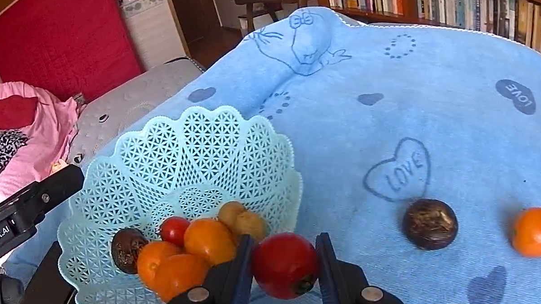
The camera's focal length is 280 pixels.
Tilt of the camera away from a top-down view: 50°
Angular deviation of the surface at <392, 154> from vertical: 90°
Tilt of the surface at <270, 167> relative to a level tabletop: 48°
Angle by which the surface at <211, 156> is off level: 42°
